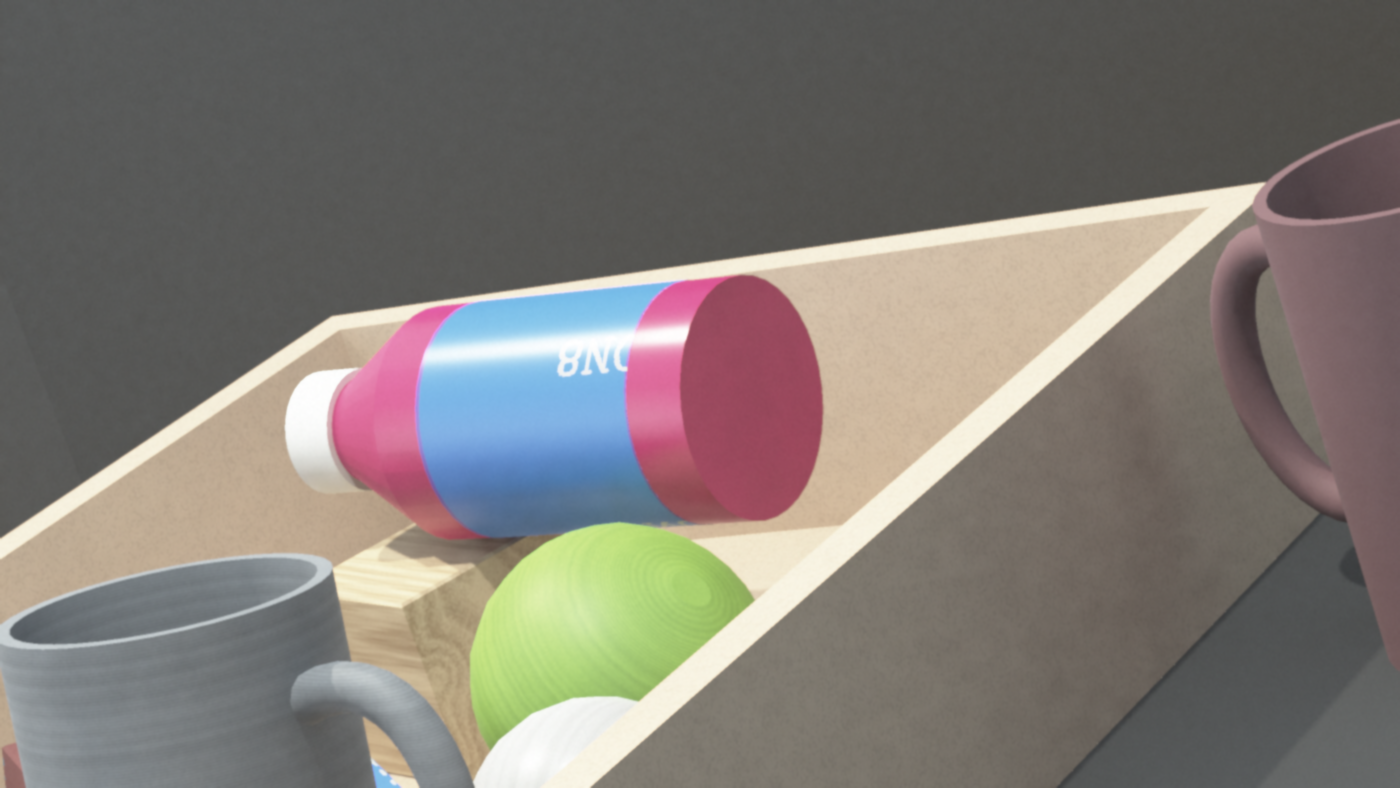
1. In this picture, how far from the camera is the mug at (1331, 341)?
~88.9 cm
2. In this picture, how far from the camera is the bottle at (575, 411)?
~98.2 cm
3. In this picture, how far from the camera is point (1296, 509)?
~101.9 cm
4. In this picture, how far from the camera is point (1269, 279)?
~101.9 cm
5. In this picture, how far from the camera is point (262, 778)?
~82.4 cm
